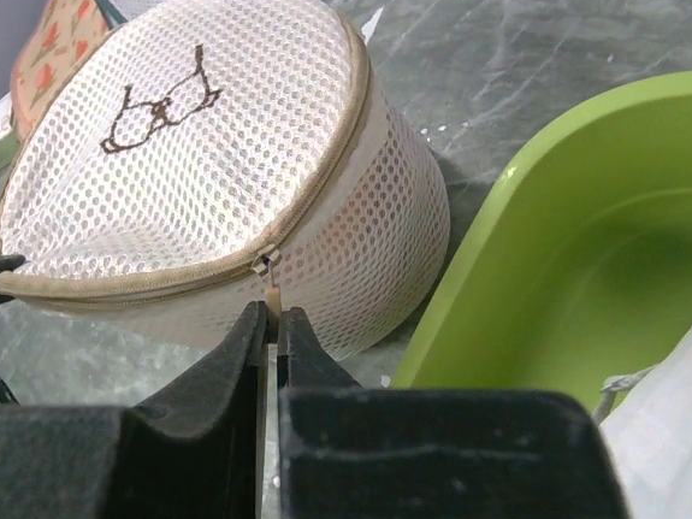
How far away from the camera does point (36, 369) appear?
473 millimetres

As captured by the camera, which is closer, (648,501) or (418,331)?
(648,501)

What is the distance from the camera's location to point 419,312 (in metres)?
0.28

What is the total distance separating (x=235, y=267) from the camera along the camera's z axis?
0.488ft

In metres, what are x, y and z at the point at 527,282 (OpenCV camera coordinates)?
(0.077, 0.010, 0.231)

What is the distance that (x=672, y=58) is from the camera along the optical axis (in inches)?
9.86

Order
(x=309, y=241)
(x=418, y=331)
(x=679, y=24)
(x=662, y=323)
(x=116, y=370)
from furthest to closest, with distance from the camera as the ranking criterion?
(x=116, y=370) > (x=679, y=24) > (x=662, y=323) > (x=418, y=331) > (x=309, y=241)

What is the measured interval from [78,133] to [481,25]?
226mm

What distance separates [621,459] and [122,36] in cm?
24.5

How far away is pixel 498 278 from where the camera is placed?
212 mm

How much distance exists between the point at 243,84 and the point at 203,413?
5.43 inches

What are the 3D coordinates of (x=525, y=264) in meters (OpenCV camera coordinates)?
(0.073, 0.002, 0.221)

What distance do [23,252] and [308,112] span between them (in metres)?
0.12

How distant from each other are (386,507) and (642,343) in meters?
0.23

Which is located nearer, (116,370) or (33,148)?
(33,148)

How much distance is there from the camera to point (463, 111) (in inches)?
11.75

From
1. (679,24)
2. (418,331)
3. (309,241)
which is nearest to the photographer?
(309,241)

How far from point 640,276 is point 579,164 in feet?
0.21

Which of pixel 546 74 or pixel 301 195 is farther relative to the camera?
pixel 546 74

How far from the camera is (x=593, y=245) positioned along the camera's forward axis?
23.8cm

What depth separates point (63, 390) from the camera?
17.44 inches

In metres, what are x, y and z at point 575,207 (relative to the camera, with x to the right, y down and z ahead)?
(0.093, -0.021, 0.221)

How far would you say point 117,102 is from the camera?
0.20 metres
